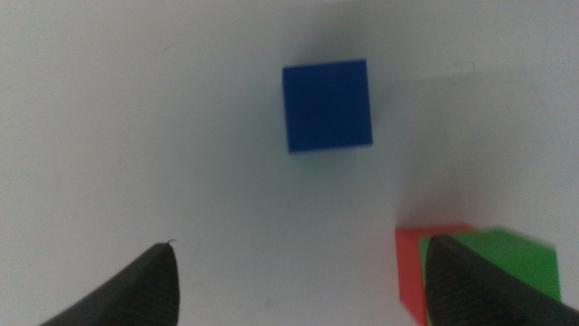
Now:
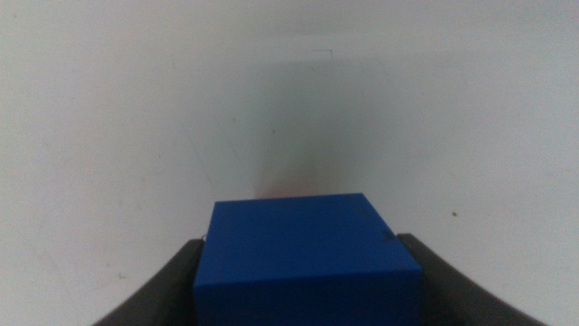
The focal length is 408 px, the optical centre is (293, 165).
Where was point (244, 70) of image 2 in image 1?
[383, 90]
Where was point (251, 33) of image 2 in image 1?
[389, 52]
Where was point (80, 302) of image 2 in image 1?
out of view
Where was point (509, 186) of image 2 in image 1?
out of view
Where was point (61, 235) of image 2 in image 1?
[210, 265]
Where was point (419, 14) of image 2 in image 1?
[566, 18]
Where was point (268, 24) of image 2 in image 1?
[406, 41]
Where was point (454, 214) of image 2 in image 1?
out of view
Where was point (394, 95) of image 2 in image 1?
[543, 106]
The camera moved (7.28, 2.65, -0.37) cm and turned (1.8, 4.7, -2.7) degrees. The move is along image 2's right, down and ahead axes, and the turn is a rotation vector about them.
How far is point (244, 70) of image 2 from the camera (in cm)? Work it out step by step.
Same point in image 1: (383, 90)
Lens distortion: small
Without the rotation = (383, 90) rotated by (-1.8, -4.7, 2.7) degrees = (351, 108)
Disparity in x = 351 - 244 = 107 px
Pixels from centre = 351 - 293 = 58 px
Depth = (focal length * move right - pixels from centre * move ahead) / disparity = (408 * 7.28 - 58 * (-0.37)) / 107 = (2970.24 - (-21.46)) / 107 = 2991.7 / 107 = 28.0 cm
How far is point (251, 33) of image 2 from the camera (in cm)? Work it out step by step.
Same point in image 1: (389, 52)
Lens distortion: small
Without the rotation = (389, 52) rotated by (-1.8, -4.7, 2.7) degrees = (358, 71)
Disparity in x = 358 - 251 = 107 px
Pixels from centre = 358 - 293 = 65 px
Depth = (focal length * move right - pixels from centre * move ahead) / disparity = (408 * 7.28 - 65 * (-0.37)) / 107 = (2970.24 - (-24.05)) / 107 = 2994.29 / 107 = 28.0 cm
